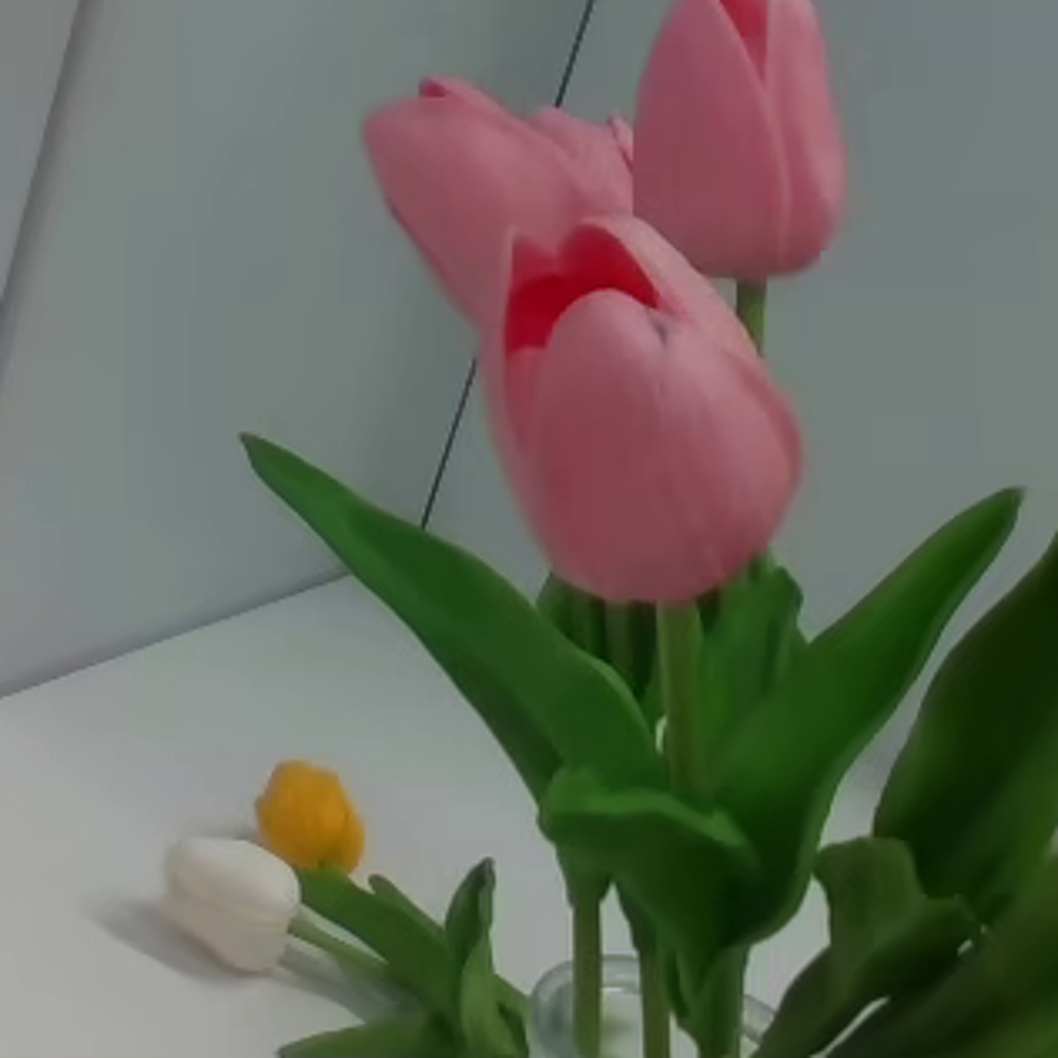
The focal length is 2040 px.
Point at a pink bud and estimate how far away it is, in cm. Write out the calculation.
Pixel: (738, 125)
Endpoints: (637, 130), (838, 130)
Size in pixels = 838 − 637 = 201 px
True size ≈ 3.2 cm
Depth = focal length × true size / size in pixels = 2040 × 3.2 / 201 = 32.5 cm
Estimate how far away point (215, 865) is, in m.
0.63
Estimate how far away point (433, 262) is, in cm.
34.3
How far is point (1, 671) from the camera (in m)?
0.79
